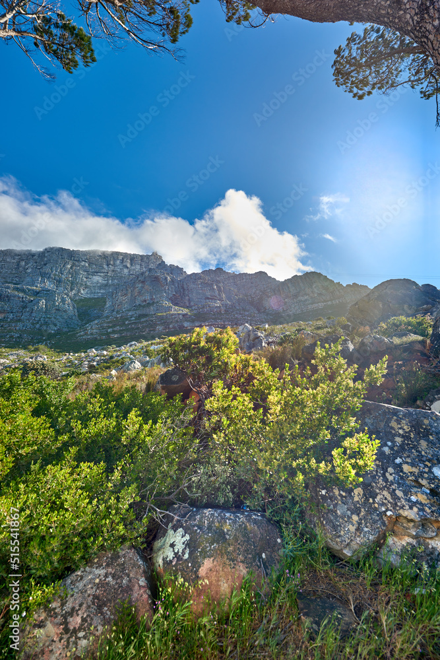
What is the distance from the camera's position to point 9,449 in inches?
110

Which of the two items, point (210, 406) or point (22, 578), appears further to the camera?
point (210, 406)

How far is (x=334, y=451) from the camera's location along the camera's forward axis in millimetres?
2822

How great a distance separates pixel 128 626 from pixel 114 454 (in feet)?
5.77

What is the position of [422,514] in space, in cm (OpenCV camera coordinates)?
(247, 225, 273)

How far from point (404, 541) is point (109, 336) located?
6984 cm

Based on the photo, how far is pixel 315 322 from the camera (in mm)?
40469

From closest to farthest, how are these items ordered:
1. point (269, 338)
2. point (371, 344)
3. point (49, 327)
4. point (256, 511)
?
1. point (256, 511)
2. point (371, 344)
3. point (269, 338)
4. point (49, 327)

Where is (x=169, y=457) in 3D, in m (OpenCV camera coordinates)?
(-0.75, 1.90, 3.33)

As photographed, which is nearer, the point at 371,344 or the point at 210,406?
the point at 210,406

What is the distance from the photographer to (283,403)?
349cm

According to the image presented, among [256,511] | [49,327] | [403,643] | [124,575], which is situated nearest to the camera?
[403,643]

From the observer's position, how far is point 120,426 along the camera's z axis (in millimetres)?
3670

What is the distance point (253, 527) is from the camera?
279cm

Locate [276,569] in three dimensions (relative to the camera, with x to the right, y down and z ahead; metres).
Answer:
(0.64, 2.70, 2.52)

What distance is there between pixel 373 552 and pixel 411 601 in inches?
18.2

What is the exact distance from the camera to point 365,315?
23422 millimetres

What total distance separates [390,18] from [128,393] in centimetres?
837

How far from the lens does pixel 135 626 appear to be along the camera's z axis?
210 centimetres

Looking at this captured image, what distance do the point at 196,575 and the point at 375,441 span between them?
8.63 ft

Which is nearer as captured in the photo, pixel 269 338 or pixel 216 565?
pixel 216 565

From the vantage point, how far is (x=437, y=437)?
10.8 feet

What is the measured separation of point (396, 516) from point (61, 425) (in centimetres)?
489
